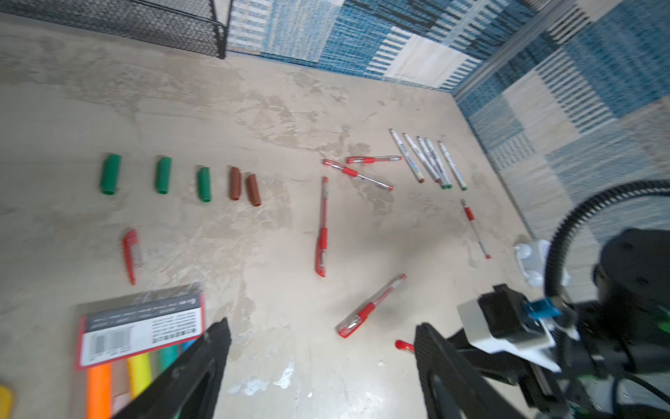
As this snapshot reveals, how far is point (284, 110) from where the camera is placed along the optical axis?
410 millimetres

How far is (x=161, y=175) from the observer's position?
275 mm

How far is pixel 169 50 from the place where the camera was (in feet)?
1.16

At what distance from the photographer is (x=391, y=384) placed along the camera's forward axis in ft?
1.00

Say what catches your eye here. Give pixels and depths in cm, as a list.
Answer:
- slim red cap (131,254): 23.7 cm

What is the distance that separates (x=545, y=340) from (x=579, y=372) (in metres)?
0.07

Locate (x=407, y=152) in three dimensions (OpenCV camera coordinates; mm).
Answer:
(183, -106, 516)

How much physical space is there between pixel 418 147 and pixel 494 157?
36.5 cm

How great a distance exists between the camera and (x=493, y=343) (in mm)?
189

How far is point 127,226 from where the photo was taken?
24.6 cm

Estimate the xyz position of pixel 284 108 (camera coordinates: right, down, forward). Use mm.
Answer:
(-69, -157, 412)

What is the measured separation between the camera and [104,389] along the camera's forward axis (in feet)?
0.61

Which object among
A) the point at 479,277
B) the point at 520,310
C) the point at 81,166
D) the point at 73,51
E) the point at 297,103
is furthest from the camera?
the point at 479,277

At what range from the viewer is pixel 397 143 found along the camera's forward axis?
1.712 feet

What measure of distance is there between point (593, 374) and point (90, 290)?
0.45m

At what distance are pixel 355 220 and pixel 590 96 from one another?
665mm

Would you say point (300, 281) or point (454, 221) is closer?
point (300, 281)

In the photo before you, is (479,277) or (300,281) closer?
(300,281)
